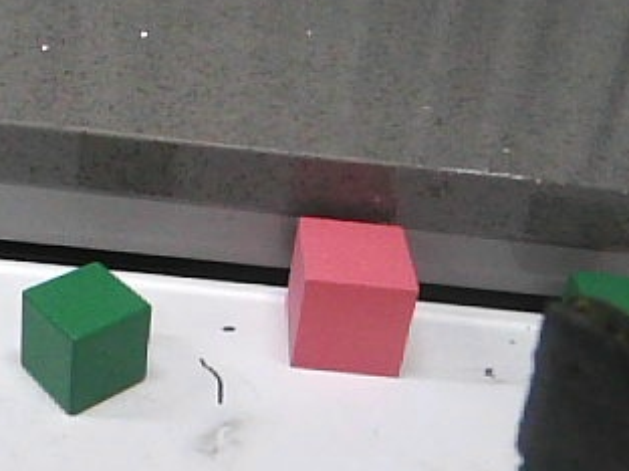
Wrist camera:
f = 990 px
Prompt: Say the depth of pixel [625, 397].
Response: 8.9 cm.

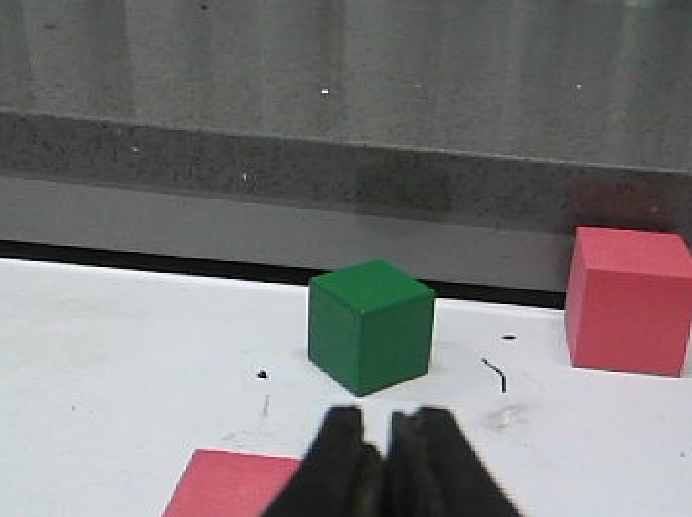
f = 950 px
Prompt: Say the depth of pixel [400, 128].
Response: 59.1 cm.

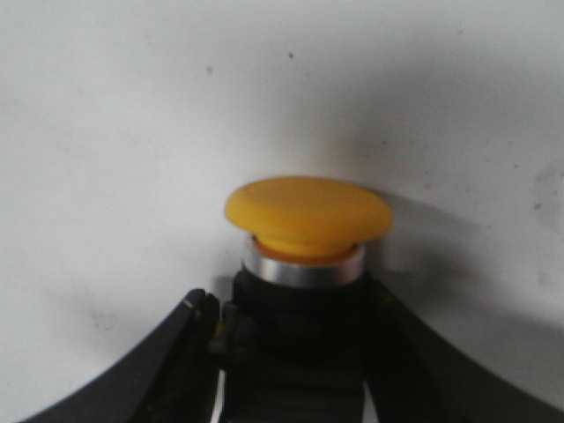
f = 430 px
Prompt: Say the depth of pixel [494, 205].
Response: 11.2 cm.

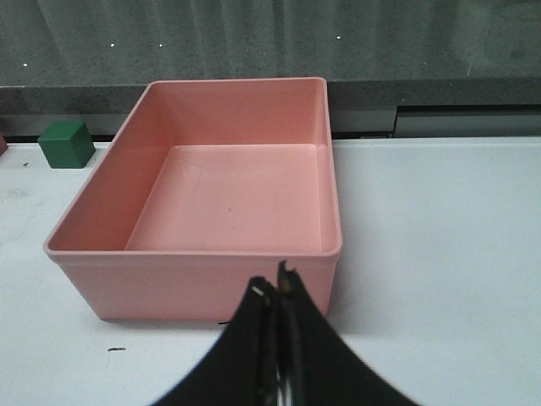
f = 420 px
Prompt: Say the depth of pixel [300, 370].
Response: 7.0 cm.

